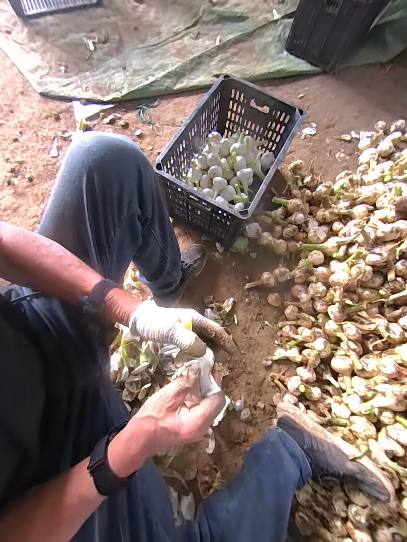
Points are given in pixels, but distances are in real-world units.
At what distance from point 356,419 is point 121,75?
1576 mm

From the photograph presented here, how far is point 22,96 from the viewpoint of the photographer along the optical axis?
87.6 cm

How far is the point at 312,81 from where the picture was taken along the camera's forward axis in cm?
103.5

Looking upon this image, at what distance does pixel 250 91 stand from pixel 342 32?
30.16 inches

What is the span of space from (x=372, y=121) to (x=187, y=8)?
1.199m

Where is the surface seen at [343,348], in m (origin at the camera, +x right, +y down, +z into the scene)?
(0.426, 0.237, 0.600)

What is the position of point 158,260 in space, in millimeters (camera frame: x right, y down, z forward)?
(-103, -25, 448)

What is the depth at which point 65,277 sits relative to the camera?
28.5cm

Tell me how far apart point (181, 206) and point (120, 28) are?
46.72 inches

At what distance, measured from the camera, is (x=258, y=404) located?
622 mm

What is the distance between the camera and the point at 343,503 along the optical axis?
50.8 cm

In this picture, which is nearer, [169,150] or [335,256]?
[169,150]

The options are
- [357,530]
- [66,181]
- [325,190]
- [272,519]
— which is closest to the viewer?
[66,181]

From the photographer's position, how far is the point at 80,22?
1.013m

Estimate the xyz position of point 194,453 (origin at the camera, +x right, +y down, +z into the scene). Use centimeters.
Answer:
(-2.7, 53.2, 57.5)

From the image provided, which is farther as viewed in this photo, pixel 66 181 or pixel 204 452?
pixel 204 452

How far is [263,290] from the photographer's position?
71.3 centimetres

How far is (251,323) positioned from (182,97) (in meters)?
1.046

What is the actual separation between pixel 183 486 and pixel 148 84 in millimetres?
1496

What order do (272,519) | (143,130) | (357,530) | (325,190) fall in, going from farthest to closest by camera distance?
1. (143,130)
2. (325,190)
3. (357,530)
4. (272,519)

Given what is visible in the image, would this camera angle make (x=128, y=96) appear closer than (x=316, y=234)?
No

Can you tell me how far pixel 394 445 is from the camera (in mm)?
495

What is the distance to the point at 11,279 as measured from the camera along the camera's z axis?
29.0cm
